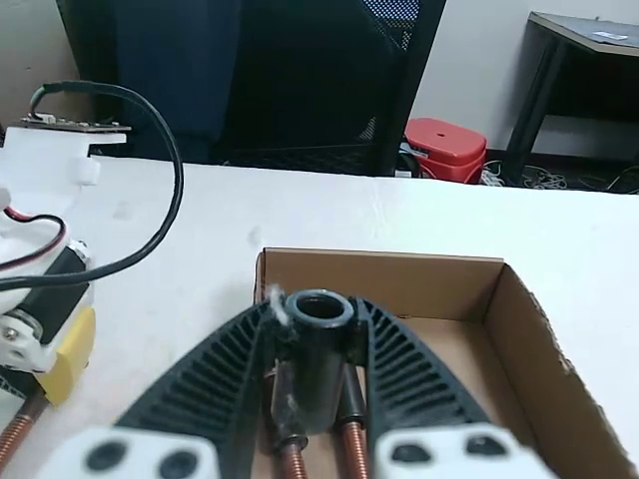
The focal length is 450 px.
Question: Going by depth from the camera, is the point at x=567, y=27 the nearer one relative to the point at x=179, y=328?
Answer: no

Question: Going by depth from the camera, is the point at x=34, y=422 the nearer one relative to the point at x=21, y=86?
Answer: yes

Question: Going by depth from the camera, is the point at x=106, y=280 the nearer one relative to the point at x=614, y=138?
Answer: yes

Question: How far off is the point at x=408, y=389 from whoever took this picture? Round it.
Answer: 9 cm

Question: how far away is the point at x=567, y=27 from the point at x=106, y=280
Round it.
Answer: 172 cm

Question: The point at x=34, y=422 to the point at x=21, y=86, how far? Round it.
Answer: 150 cm

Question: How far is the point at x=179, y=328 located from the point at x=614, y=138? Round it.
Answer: 217 cm

